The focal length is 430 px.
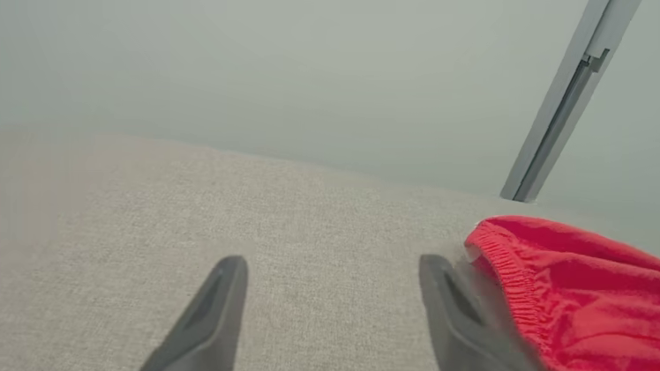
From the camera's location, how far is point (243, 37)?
0.628 meters

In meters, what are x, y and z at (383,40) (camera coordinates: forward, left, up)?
(0.634, -0.074, 0.202)

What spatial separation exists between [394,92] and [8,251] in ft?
1.755

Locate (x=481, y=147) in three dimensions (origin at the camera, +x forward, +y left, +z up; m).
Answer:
(0.707, -0.242, 0.060)

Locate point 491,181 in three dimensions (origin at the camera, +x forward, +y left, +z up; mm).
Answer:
(733, -272, 7)

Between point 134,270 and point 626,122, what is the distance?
75.0 centimetres

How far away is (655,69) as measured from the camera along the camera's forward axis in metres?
0.655

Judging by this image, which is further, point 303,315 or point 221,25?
point 221,25

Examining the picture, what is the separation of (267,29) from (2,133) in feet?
1.169

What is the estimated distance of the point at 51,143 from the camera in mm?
376

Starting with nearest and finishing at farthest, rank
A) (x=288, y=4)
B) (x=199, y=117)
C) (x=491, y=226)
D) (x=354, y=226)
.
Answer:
1. (x=491, y=226)
2. (x=354, y=226)
3. (x=288, y=4)
4. (x=199, y=117)

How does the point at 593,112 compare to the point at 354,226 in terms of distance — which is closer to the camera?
the point at 354,226

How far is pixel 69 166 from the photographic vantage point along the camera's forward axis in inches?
13.50

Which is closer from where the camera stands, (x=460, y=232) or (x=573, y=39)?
(x=460, y=232)

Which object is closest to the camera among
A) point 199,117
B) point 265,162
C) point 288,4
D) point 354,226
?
point 354,226

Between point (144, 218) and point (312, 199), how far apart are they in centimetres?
12.7

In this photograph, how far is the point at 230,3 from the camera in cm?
60.9

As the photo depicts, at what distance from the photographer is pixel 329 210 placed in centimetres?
34.2

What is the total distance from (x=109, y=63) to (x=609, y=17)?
27.95 inches

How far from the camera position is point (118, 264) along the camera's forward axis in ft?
0.808

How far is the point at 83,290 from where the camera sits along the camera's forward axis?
225 mm

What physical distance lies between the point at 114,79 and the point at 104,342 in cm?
54.3

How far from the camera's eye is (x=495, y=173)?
0.728 m
